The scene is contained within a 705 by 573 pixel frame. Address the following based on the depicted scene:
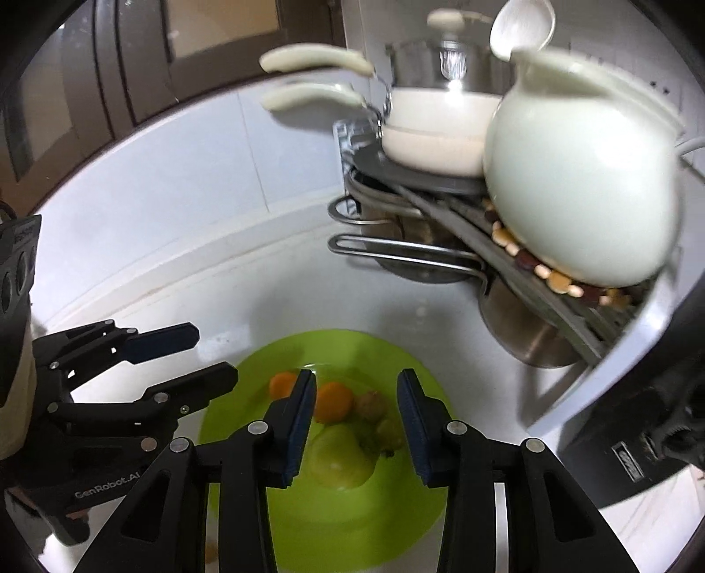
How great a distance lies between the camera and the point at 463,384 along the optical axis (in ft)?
0.76

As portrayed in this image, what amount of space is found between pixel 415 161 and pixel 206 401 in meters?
0.26

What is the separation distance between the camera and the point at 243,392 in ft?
0.75

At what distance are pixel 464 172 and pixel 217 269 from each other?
368 millimetres

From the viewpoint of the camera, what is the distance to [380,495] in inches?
6.59

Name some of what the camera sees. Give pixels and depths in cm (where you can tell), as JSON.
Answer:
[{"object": "metal corner rack", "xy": [488, 247], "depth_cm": 16.7}, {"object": "pale green pear", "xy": [339, 459], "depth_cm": 15.5}, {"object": "lime-green plate", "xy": [326, 525], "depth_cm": 15.3}, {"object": "large white jug", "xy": [577, 176]}]

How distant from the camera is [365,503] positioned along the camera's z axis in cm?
16.4

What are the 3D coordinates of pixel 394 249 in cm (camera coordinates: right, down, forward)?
(3.9, -5.4, 27.3)

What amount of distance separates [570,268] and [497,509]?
0.19 m

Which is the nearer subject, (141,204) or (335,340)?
(335,340)

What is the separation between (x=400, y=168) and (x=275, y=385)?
0.789ft

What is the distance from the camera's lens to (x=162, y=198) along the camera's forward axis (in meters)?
0.30

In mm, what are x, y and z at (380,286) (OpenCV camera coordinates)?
(29, -20, 329)

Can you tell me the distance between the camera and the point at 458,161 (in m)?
0.21

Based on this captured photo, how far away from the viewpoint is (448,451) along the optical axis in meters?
0.07

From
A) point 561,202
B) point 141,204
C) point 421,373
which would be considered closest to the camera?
point 561,202

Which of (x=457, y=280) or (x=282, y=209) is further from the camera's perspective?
(x=282, y=209)

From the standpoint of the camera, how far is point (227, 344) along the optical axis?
288 mm
